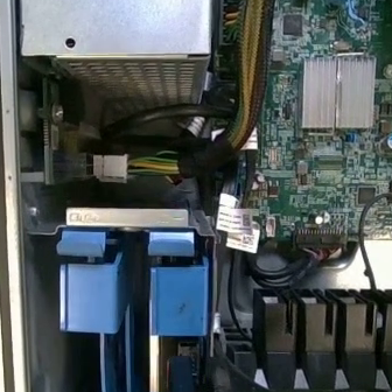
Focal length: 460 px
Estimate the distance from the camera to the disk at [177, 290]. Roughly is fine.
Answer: ~17 cm
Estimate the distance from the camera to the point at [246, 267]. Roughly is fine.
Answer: ~31 cm
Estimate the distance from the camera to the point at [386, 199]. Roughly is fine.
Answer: ~31 cm
